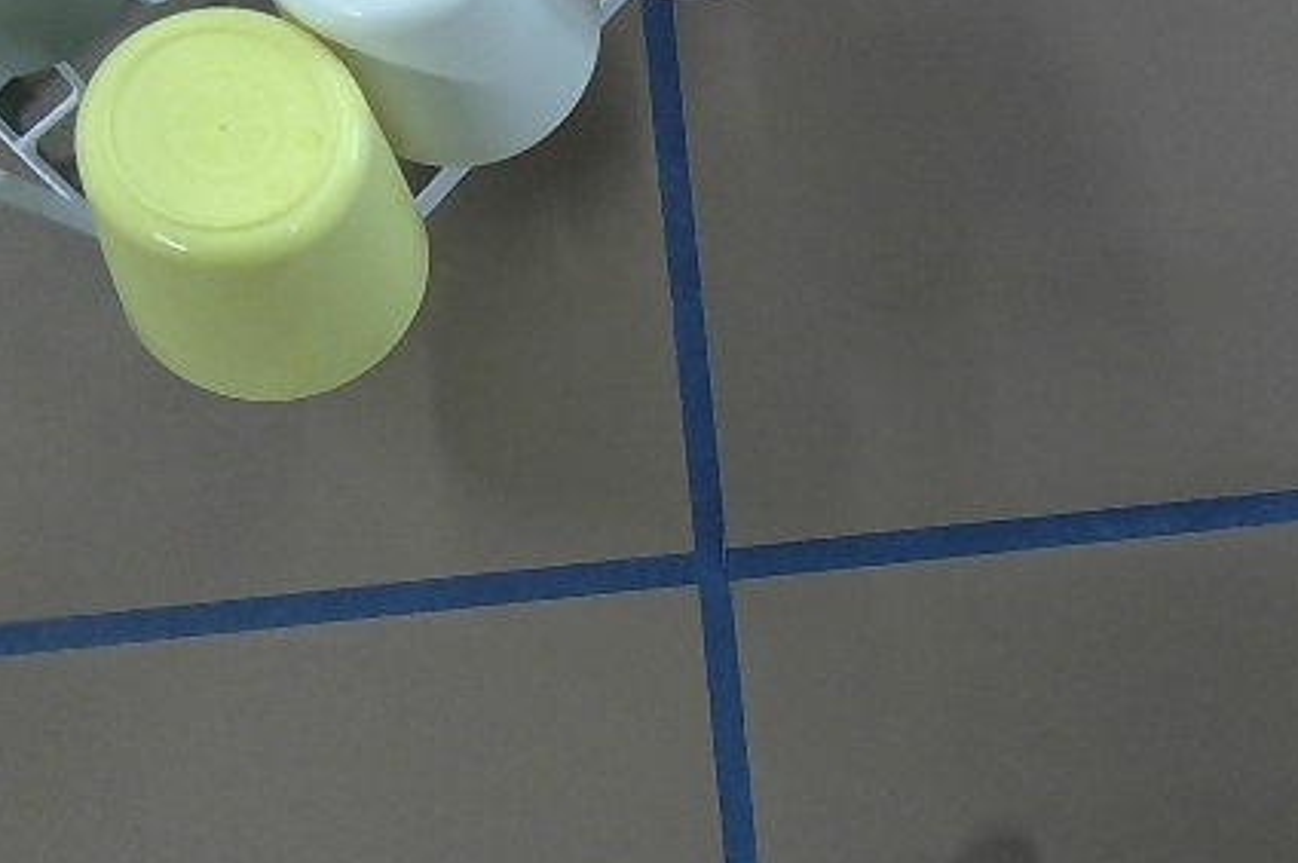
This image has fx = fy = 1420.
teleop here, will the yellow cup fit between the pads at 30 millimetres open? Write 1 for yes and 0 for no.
0
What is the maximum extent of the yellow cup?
~93 millimetres
